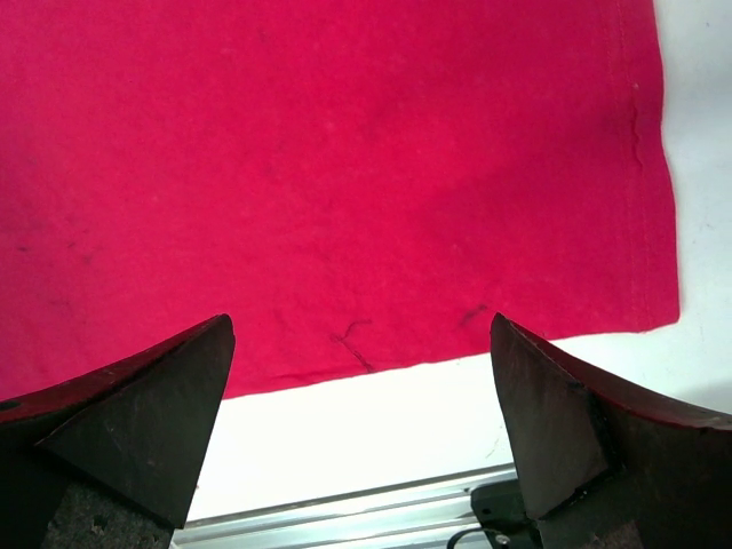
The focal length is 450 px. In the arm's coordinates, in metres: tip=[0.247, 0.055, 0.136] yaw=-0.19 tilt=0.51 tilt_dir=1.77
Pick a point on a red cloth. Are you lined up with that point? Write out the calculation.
Red cloth: pixel (359, 177)
Going straight down, the gripper lands at: (413, 220)
Offset right in the image ≈ -0.032 m
Offset up in the image ≈ 0.023 m
Image right, in the arm's axes = (cos(yaw), sin(yaw)) = (cos(-0.19), sin(-0.19)) = (0.982, -0.189)
Image up, in the arm's axes = (-sin(yaw), cos(yaw)) = (0.189, 0.982)
Move = offset right * image right + offset up * image up = -0.032 * (0.982, -0.189) + 0.023 * (0.189, 0.982) = (-0.027, 0.029) m
New position = tip + move = (0.247, 0.055) + (-0.027, 0.029) = (0.220, 0.084) m
Length of the move = sqrt((-0.027)^2 + 0.029^2) = 0.040 m
Lined up (within 0.02 m)? 0.040 >= 0.02, so no
